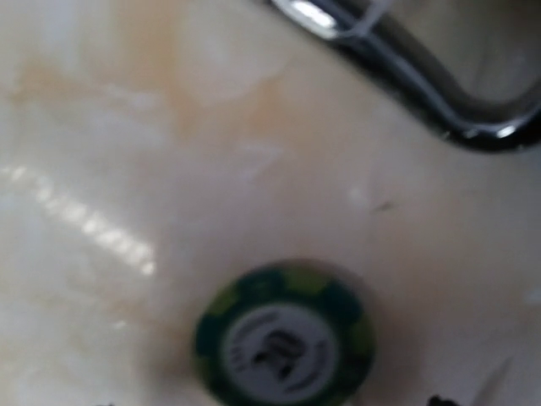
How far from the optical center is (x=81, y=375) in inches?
4.14

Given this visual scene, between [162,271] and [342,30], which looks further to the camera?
[162,271]

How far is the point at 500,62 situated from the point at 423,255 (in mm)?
46

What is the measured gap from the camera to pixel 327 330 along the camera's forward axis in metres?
0.092

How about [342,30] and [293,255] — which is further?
[293,255]

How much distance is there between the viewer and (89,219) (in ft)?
0.318

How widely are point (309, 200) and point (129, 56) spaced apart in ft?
0.167

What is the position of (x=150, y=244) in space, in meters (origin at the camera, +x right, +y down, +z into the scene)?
(-0.027, 0.009, 0.097)

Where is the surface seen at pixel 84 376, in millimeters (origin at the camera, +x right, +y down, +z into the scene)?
(-49, 46, 105)

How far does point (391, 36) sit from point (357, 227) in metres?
0.041

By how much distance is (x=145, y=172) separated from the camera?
3.71 inches

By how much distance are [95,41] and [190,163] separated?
1.39 inches

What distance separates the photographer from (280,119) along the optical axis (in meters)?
0.091

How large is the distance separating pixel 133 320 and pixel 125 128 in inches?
1.81

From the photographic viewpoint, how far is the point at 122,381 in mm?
105

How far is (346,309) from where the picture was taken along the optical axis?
9.1 centimetres

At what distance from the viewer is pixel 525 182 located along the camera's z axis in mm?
90

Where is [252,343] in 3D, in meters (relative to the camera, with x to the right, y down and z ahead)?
(-0.003, 0.031, 0.094)

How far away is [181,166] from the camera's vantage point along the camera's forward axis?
9.4cm
